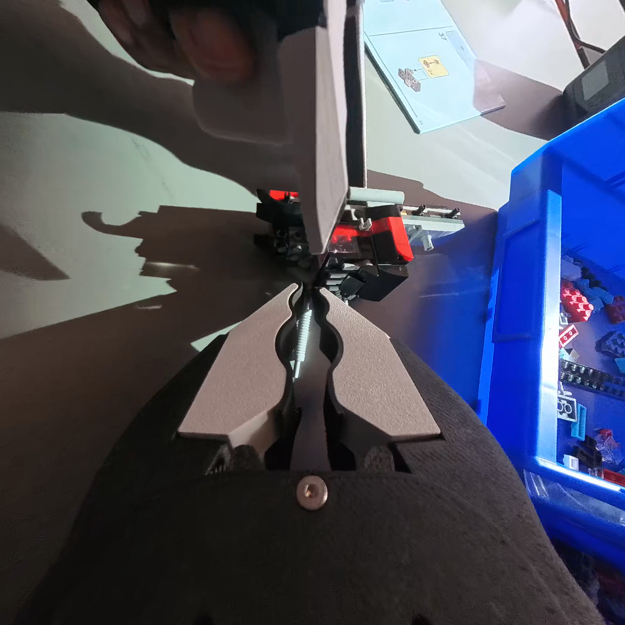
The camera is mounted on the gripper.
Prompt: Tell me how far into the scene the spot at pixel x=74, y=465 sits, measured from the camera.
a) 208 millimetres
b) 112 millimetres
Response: b

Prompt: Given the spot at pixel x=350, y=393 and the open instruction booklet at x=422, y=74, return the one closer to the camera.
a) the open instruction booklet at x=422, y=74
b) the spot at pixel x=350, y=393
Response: b

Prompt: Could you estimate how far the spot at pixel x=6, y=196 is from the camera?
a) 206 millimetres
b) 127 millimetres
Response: b

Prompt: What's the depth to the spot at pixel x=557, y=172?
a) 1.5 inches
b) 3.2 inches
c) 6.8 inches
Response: c

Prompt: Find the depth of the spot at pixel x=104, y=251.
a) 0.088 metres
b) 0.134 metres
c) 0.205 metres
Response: b

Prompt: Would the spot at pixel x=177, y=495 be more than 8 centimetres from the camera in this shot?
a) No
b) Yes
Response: a

